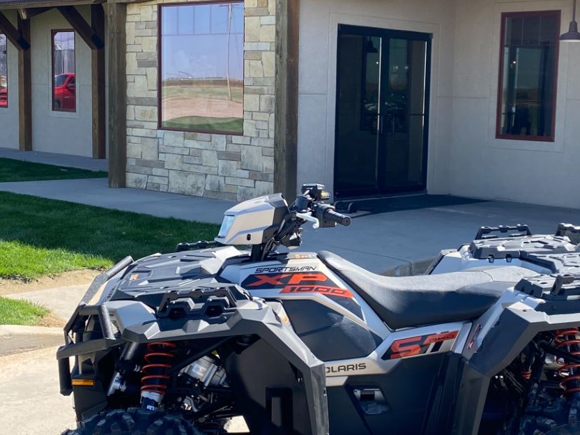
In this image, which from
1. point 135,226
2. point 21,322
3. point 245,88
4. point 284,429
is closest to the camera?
point 284,429

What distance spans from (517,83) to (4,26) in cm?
1170

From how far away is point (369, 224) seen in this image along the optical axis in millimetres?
11550

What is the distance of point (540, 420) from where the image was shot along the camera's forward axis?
333cm

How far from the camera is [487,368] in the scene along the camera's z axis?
3.30 metres

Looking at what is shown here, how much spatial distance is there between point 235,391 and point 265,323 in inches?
16.8

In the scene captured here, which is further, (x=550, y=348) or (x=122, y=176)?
(x=122, y=176)

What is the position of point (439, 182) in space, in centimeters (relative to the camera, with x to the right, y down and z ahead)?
(220, -52, 1490)

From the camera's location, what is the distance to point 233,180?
44.0 feet

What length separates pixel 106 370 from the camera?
11.8 ft

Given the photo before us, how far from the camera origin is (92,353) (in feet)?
11.2

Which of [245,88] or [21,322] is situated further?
[245,88]

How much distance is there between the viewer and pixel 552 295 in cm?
342

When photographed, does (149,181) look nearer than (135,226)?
No

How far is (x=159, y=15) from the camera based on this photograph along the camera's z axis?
1447 cm

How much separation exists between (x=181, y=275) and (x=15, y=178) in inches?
512

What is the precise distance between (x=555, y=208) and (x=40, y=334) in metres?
8.36

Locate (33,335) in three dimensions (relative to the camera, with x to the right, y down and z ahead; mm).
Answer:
(-1603, 740, 6526)

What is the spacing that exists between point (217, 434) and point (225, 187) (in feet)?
32.7

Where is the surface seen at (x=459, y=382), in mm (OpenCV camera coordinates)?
(576, 559, 3454)

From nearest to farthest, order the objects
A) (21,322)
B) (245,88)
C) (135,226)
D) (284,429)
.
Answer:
(284,429) → (21,322) → (135,226) → (245,88)

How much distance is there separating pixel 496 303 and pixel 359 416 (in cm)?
62

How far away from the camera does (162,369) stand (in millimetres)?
3408
